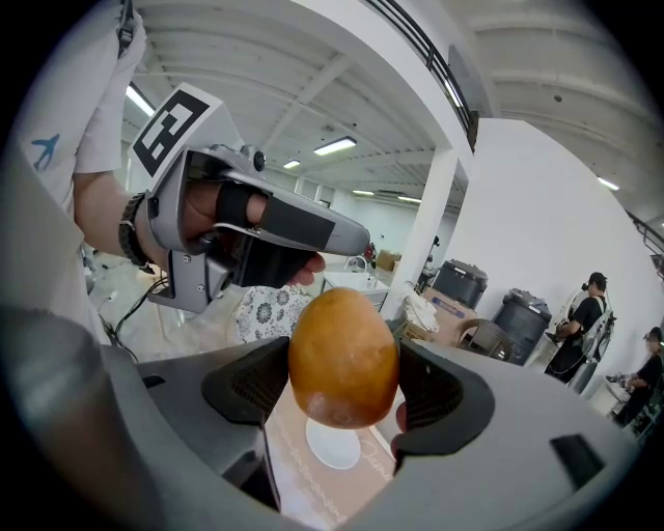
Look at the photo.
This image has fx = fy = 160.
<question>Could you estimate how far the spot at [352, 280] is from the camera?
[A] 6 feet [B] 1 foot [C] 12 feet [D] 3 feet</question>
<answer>A</answer>
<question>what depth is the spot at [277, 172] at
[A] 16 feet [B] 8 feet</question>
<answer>A</answer>
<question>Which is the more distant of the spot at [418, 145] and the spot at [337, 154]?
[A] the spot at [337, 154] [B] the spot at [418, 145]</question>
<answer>A</answer>
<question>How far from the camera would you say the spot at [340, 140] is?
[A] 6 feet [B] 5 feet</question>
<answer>A</answer>
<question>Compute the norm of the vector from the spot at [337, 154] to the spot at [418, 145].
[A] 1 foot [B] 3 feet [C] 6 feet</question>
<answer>C</answer>
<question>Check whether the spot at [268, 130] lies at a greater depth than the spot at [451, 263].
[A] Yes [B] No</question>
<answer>A</answer>
